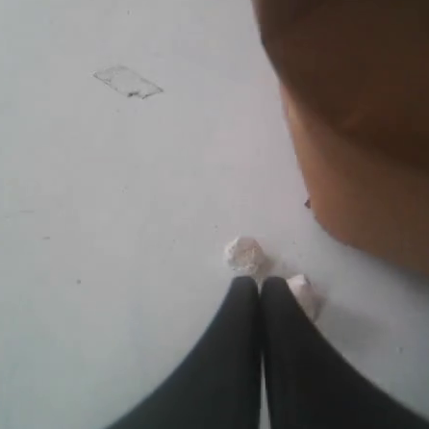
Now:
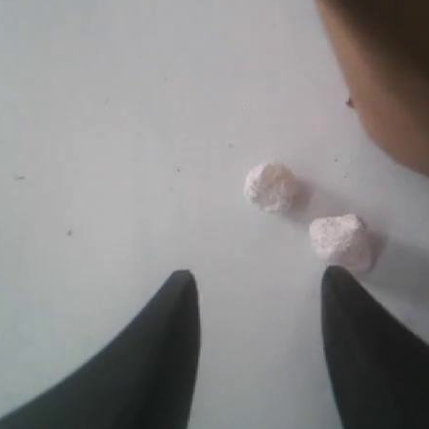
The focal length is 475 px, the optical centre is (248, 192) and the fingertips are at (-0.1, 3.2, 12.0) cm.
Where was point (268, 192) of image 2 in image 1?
[242, 256]
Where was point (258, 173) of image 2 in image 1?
[234, 241]
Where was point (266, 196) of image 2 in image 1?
[240, 259]
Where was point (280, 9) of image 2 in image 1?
[261, 136]
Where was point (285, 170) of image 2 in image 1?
[255, 242]
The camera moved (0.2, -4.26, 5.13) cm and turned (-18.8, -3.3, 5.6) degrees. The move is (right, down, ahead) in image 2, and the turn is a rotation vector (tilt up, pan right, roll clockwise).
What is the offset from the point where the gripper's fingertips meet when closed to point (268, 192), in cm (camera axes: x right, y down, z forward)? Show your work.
Same point in image 1: (242, 256)
Lens distortion: small
With the camera's turn undone = (242, 256) rotated by (18.8, 3.3, -5.6) degrees = (268, 98)
Shift in y = 98 − 192 = -94 px
Pixels from centre = 98 − 192 = -94 px
Depth = (focal length × move down − pixels from centre × move ahead) / shift = (475 × (-4.26) − (-94) × 5.13) / (-94) = (-2023.5 − (-482.22)) / (-94) = -1541.28 / (-94) = 16.4 cm
Right of the camera = (x − centre x) × depth / focal length = (268 − 248) × 16.4 / 475 = 0.7 cm
Down from the camera = (y − centre y) × depth / focal length = (192 − 192) × 16.4 / 475 = 0.0 cm
Offset = (right, down, depth) − fingertips = (0.7, 0.0, 16.4) − (-0.1, 3.2, 12.0) = (0.8, -3.2, 4.4) cm
Would the fingertips close on that exact spot? no
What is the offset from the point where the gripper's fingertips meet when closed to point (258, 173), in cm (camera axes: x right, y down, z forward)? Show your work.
Same point in image 1: (234, 241)
Lens distortion: small
With the camera's turn undone = (234, 241) rotated by (18.8, 3.3, -5.6) degrees = (259, 83)
Shift in y = 83 − 173 = -90 px
Pixels from centre = 83 − 192 = -109 px
Depth = (focal length × move down − pixels from centre × move ahead) / shift = (475 × (-4.26) − (-109) × 5.13) / (-90) = (-2023.5 − (-559.17)) / (-90) = -1464.33 / (-90) = 16.3 cm
Right of the camera = (x − centre x) × depth / focal length = (258 − 248) × 16.3 / 475 = 0.3 cm
Down from the camera = (y − centre y) × depth / focal length = (173 − 192) × 16.3 / 475 = -0.7 cm
Offset = (right, down, depth) − fingertips = (0.3, -0.7, 16.3) − (-0.1, 3.2, 12.0) = (0.4, -3.9, 4.3) cm
Would the fingertips close on that exact spot? no
